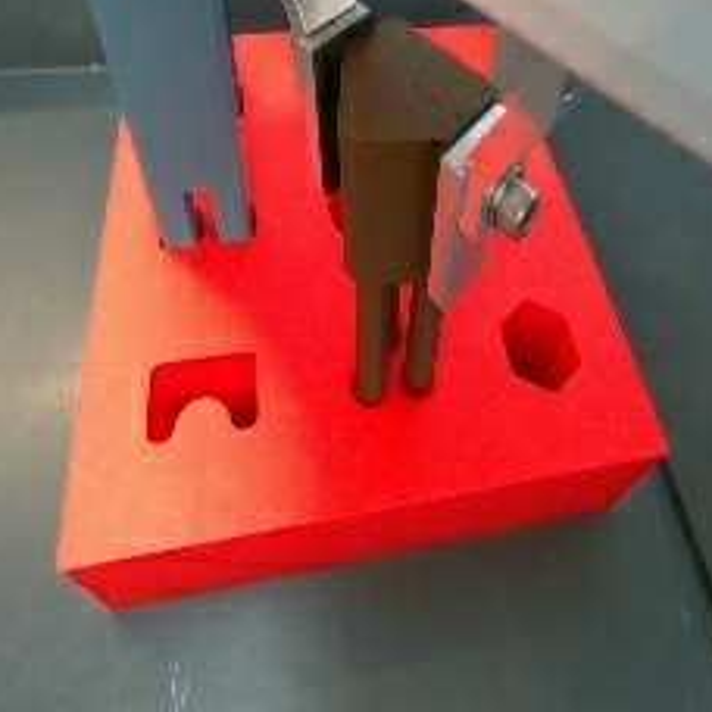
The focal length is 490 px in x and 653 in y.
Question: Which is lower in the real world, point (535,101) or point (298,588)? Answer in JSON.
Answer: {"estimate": "point (298,588)"}

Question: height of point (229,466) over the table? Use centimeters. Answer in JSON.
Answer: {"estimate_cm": 5.0}

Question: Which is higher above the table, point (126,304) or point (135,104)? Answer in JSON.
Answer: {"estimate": "point (135,104)"}

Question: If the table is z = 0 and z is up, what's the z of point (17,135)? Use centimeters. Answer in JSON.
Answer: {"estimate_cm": 0.0}

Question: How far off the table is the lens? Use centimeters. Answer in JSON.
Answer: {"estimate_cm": 22.4}

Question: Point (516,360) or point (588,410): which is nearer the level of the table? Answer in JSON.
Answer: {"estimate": "point (516,360)"}

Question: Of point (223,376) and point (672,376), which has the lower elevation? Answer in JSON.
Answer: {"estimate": "point (672,376)"}

